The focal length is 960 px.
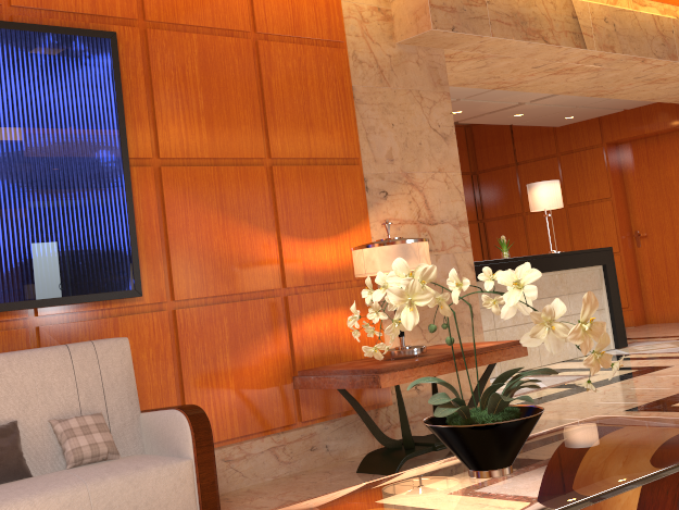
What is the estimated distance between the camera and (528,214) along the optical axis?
15.2m

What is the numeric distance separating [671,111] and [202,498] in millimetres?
10718

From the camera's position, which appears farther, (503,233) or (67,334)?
(503,233)

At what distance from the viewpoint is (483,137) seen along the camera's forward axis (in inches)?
619

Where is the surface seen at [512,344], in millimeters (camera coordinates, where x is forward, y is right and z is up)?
(5893, 1041, -532)

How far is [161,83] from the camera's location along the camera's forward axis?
213 inches

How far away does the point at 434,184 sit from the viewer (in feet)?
22.8

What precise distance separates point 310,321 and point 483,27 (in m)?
2.61

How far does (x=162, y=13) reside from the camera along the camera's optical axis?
5466 mm

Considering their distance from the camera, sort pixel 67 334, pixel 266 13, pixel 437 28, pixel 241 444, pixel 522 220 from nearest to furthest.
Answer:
pixel 67 334, pixel 241 444, pixel 266 13, pixel 437 28, pixel 522 220

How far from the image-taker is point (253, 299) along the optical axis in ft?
18.8

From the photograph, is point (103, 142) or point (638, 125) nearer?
point (103, 142)

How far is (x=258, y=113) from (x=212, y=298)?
119 cm

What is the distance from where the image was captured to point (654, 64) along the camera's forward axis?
29.0ft

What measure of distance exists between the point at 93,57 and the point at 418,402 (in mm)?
3144

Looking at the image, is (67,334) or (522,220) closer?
(67,334)

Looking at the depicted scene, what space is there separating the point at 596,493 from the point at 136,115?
3666mm

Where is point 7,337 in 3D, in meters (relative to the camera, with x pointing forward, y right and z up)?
(4.68, -1.61, -0.40)

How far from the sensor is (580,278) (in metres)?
10.8

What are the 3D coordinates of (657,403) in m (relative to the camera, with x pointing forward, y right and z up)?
(6.77, 2.19, -1.02)

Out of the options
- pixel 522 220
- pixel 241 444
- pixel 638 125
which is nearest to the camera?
pixel 241 444

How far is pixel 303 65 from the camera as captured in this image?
6.16 metres

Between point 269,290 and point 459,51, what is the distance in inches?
106
